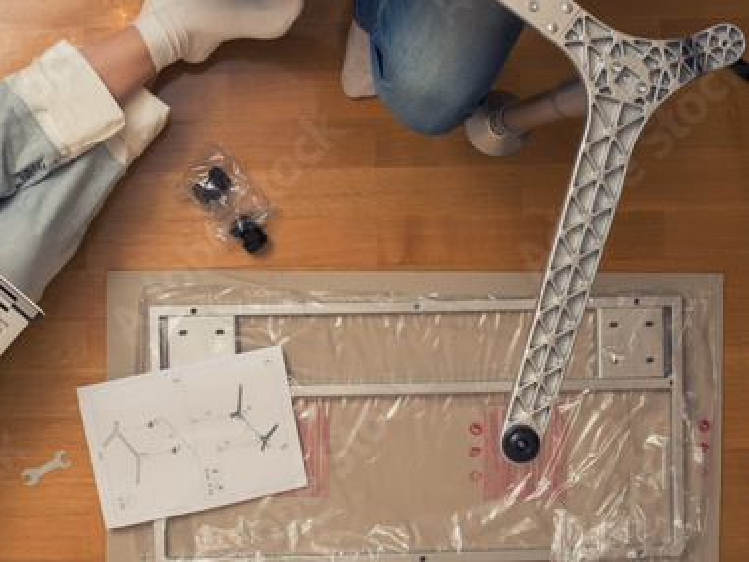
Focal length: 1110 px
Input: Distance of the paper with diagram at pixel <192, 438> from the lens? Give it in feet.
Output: 5.1 ft.
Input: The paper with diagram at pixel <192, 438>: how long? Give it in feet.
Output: 1.0 ft.
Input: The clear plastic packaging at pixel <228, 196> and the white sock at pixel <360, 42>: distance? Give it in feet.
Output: 0.9 ft.
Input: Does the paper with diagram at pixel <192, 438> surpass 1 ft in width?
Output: No.
